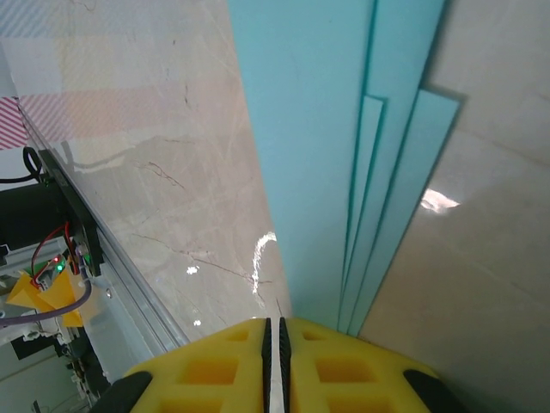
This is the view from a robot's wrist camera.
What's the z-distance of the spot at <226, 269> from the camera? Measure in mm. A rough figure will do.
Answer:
120 millimetres
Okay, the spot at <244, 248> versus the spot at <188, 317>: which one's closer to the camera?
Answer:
The spot at <244, 248>
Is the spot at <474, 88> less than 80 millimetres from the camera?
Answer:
Yep
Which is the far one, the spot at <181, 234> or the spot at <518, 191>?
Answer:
The spot at <181, 234>
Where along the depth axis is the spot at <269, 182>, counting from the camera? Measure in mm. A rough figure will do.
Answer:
82 millimetres
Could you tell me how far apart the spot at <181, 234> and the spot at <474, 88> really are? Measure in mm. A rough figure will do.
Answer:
121 millimetres
